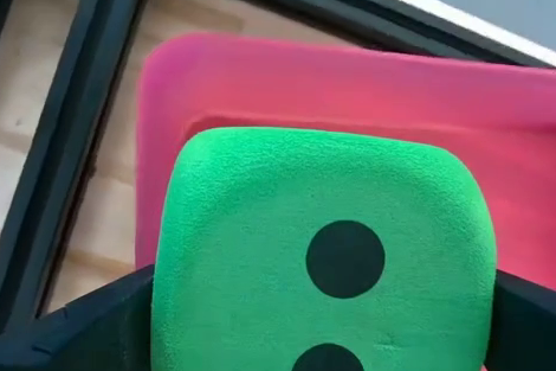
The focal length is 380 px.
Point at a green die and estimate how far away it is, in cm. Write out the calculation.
Position in the image: (323, 277)
Opposite edges: (156, 272), (493, 272)
Size in the image = 493 - 156 = 337 px
Actual size ~ 7.3 cm
Distance from the camera = focal length * actual size / size in the image = 380 * 7.3 / 337 = 8.2 cm
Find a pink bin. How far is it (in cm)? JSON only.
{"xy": [550, 130], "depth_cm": 21.9}
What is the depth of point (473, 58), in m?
0.20
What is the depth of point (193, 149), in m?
0.08
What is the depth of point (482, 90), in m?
0.17
